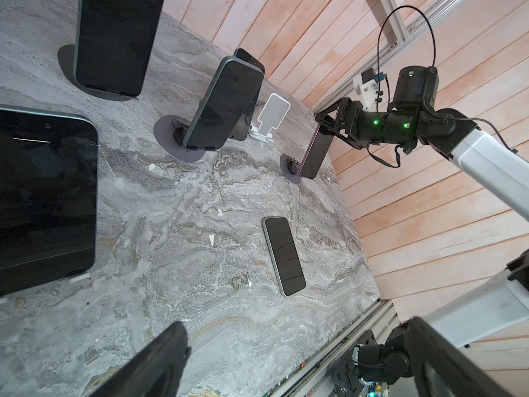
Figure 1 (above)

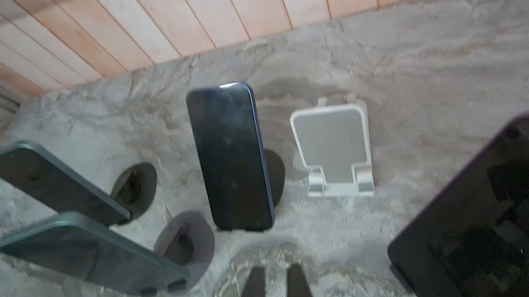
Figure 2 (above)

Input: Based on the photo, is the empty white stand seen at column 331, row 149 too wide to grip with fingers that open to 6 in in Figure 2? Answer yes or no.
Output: no
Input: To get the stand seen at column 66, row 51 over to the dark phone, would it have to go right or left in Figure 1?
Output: right
